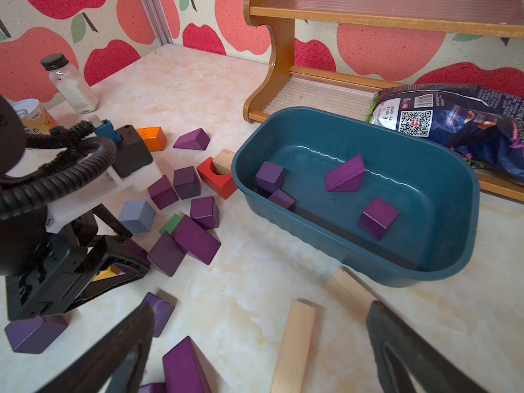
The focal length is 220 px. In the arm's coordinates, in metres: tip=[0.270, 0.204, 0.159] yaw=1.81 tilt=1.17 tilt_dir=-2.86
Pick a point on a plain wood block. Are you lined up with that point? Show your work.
Plain wood block: at (288, 377)
Where the gripper would land if lowered straight down: (274, 355)
Gap right in the image ≈ 0.012 m
Gap up in the image ≈ -0.015 m
Image right, in the arm's axes = (cos(yaw), sin(yaw)) = (cos(1.81), sin(1.81)) = (-0.237, 0.972)
Image up, in the arm's axes = (-sin(yaw), cos(yaw)) = (-0.972, -0.237)
Move = gap right × image right + gap up × image up = 0.012 × (-0.237, 0.972) + (-0.015) × (-0.972, -0.237) = (0.012, 0.015) m
Target = tip + move = (0.270, 0.204) + (0.012, 0.015) = (0.282, 0.219) m
Length of the move = √(0.012² + 0.015²) = 0.019 m
Lined up (within 0.02 m)? 0.019 < 0.02, so yes
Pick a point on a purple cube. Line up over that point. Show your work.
Purple cube: at (380, 215)
Where the gripper would land if lowered straight down: (274, 355)
Gap right in the image ≈ 0.123 m
Gap up in the image ≈ 0.117 m
Image right, in the arm's axes = (cos(yaw), sin(yaw)) = (cos(1.81), sin(1.81)) = (-0.237, 0.972)
Image up, in the arm's axes = (-sin(yaw), cos(yaw)) = (-0.972, -0.237)
Move = gap right × image right + gap up × image up = 0.123 × (-0.237, 0.972) + 0.117 × (-0.972, -0.237) = (-0.143, 0.092) m
Target = tip + move = (0.270, 0.204) + (-0.143, 0.092) = (0.127, 0.296) m
Length of the move = √((-0.143)² + 0.092²) = 0.170 m
Lined up before moving (within 0.02 m)? 0.170 ≥ 0.02, so no
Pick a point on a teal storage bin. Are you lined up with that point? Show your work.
Teal storage bin: at (417, 175)
Where the gripper would land if lowered straight down: (274, 355)
Gap right in the image ≈ 0.188 m
Gap up in the image ≈ 0.173 m
Image right, in the arm's axes = (cos(yaw), sin(yaw)) = (cos(1.81), sin(1.81)) = (-0.237, 0.972)
Image up, in the arm's axes = (-sin(yaw), cos(yaw)) = (-0.972, -0.237)
Move = gap right × image right + gap up × image up = 0.188 × (-0.237, 0.972) + 0.173 × (-0.972, -0.237) = (-0.213, 0.142) m
Target = tip + move = (0.270, 0.204) + (-0.213, 0.142) = (0.057, 0.346) m
Length of the move = √((-0.213)² + 0.142²) = 0.256 m
Lined up (within 0.02 m)? 0.256 ≥ 0.02, so no
